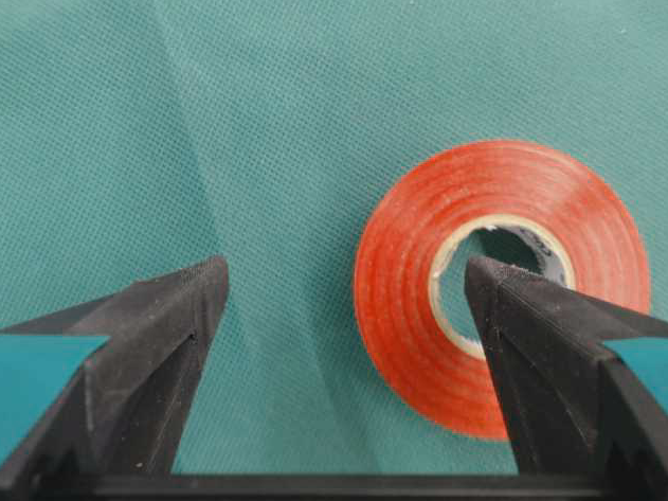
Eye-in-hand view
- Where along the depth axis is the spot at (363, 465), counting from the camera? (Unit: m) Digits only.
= 0.185
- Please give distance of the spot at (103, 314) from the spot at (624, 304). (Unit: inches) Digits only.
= 4.9
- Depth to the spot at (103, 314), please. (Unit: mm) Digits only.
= 116
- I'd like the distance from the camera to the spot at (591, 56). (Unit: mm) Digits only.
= 186
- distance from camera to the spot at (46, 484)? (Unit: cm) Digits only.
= 8.6
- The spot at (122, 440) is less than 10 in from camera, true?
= yes
